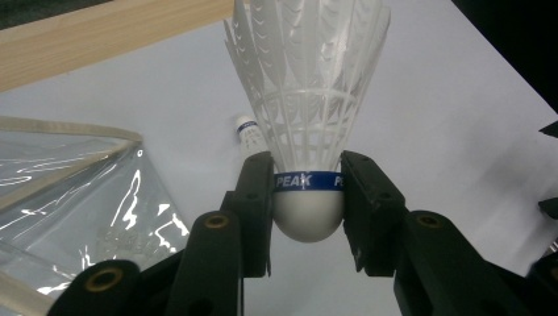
- Estimate depth: the held shuttlecock at (307, 132). [centimetres]
- 7.4 cm.
- How far off is the held shuttlecock at (307, 132) from pixel (120, 96)? [centimetres]
- 31.6 cm.
- Report the depth value at pixel (305, 275). [centimetres]
- 30.1 cm.
- Is pixel (136, 203) nearer to the point the photo was taken from than pixel (524, 184)?
- Yes.
- Estimate depth: pixel (120, 96). [centimetres]
- 32.2 cm.
